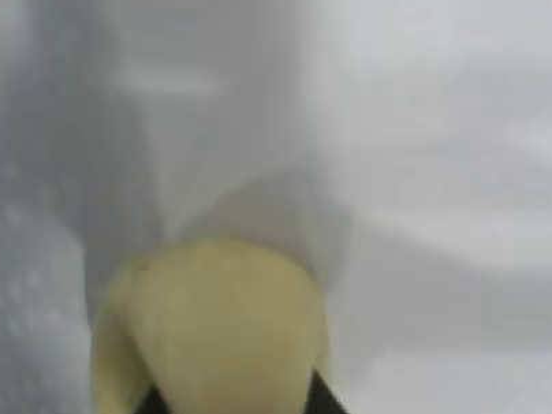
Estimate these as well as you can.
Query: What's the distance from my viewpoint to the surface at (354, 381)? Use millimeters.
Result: 147 millimeters.
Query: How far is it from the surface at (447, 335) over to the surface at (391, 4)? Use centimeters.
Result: 6.4 centimeters.
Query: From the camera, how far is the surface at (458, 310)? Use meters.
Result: 0.138 meters.
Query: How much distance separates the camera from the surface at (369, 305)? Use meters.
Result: 0.142 meters.
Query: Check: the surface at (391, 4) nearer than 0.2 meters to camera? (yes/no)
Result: Yes.
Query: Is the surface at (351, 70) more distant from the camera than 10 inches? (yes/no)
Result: No.
